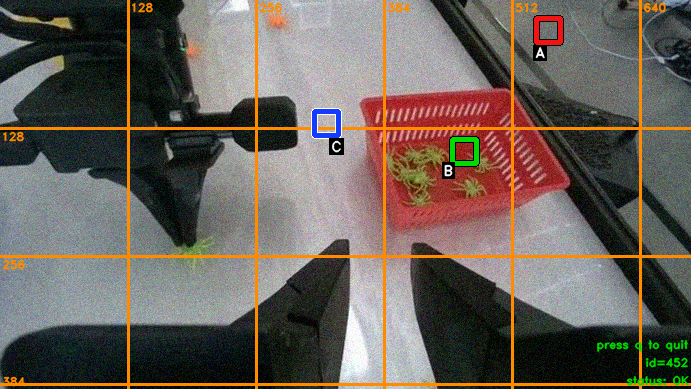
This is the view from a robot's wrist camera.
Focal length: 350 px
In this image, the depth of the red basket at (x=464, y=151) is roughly 35.6 centimeters.
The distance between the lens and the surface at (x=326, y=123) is 35.9 centimeters.
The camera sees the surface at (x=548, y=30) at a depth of 215.1 centimeters.
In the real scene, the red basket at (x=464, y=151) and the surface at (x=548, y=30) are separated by 232.2 centimeters, point to point.
